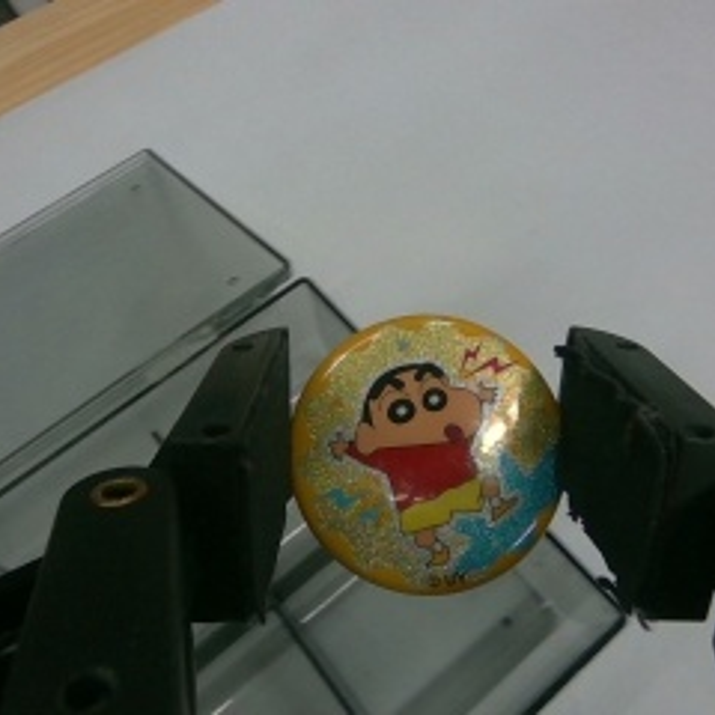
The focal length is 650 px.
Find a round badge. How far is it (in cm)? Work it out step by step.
Position in the image: (424, 424)
Opposite edges: (426, 317), (426, 591)
Apparent size = 591 - 317 = 274 px
Actual size: about 3.8 cm
Distance from the camera = focal length * actual size / apparent size = 650 * 3.8 / 274 = 9.0 cm
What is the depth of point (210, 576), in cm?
7.3
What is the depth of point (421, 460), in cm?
8.9
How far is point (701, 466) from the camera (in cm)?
6.6
